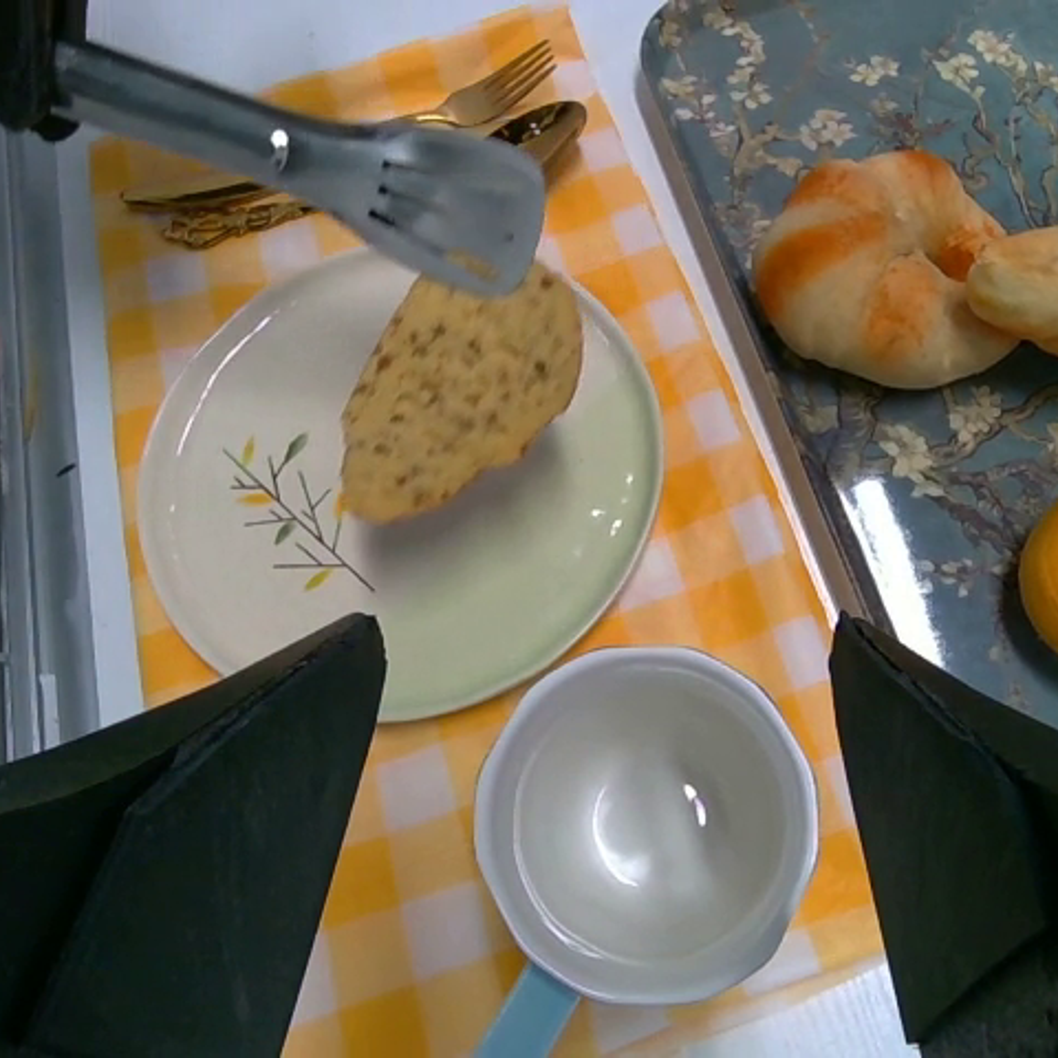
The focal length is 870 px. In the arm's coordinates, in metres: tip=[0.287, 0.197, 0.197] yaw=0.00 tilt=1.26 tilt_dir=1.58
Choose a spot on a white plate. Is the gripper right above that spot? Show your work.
White plate: pixel (488, 585)
Spot straight below the gripper: (625, 721)
Offset right in the picture ≈ -0.057 m
Offset up in the picture ≈ 0.066 m
Picture right, in the arm's axes = (cos(yaw), sin(yaw)) = (cos(0.00), sin(0.00)) = (1.000, 0.000)
Picture up, in the arm's axes = (-sin(yaw), cos(yaw)) = (0.000, 1.000)
Move = offset right * picture right + offset up * picture up = -0.057 * (1.000, 0.000) + 0.066 * (0.000, 1.000) = (-0.057, 0.066) m
New position = tip + move = (0.287, 0.197) + (-0.057, 0.066) = (0.230, 0.263) m
Length of the move = sqrt((-0.057)^2 + 0.066^2) = 0.087 m
Lined up (within 0.02 m)? 0.087 >= 0.02, so no
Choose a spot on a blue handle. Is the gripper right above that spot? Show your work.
Blue handle: pixel (536, 1012)
Spot straight below the gripper: (625, 721)
Offset right in the picture ≈ -0.019 m
Offset up in the picture ≈ -0.068 m
Picture right, in the arm's axes = (cos(yaw), sin(yaw)) = (cos(0.00), sin(0.00)) = (1.000, 0.000)
Picture up, in the arm's axes = (-sin(yaw), cos(yaw)) = (0.000, 1.000)
Move = offset right * picture right + offset up * picture up = -0.019 * (1.000, 0.000) + (-0.068) * (0.000, 1.000) = (-0.019, -0.068) m
New position = tip + move = (0.287, 0.197) + (-0.019, -0.068) = (0.268, 0.129) m
Length of the move = sqrt((-0.019)^2 + (-0.068)^2) = 0.071 m
Lined up (within 0.02 m)? 0.071 >= 0.02, so no
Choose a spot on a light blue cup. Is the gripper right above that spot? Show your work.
Light blue cup: pixel (649, 794)
Spot straight below the gripper: (625, 721)
Offset right in the picture ≈ 0.006 m
Offset up in the picture ≈ -0.016 m
Picture right, in the arm's axes = (cos(yaw), sin(yaw)) = (cos(0.00), sin(0.00)) = (1.000, 0.000)
Picture up, in the arm's axes = (-sin(yaw), cos(yaw)) = (0.000, 1.000)
Move = offset right * picture right + offset up * picture up = 0.006 * (1.000, 0.000) + (-0.016) * (0.000, 1.000) = (0.006, -0.016) m
New position = tip + move = (0.287, 0.197) + (0.006, -0.016) = (0.293, 0.181) m
Length of the move = sqrt(0.006^2 + (-0.016)^2) = 0.017 m
Lined up (within 0.02 m)? 0.017 < 0.02, so yes
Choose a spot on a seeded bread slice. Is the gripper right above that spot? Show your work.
Seeded bread slice: pixel (468, 375)
Spot straight below the gripper: (625, 721)
Offset right in the picture ≈ -0.057 m
Offset up in the picture ≈ 0.122 m
Picture right, in the arm's axes = (cos(yaw), sin(yaw)) = (cos(0.00), sin(0.00)) = (1.000, 0.000)
Picture up, in the arm's axes = (-sin(yaw), cos(yaw)) = (0.000, 1.000)
Move = offset right * picture right + offset up * picture up = -0.057 * (1.000, 0.000) + 0.122 * (0.000, 1.000) = (-0.057, 0.122) m
New position = tip + move = (0.287, 0.197) + (-0.057, 0.122) = (0.230, 0.319) m
Length of the move = sqrt((-0.057)^2 + 0.122^2) = 0.135 m
Lined up (within 0.02 m)? 0.135 >= 0.02, so no
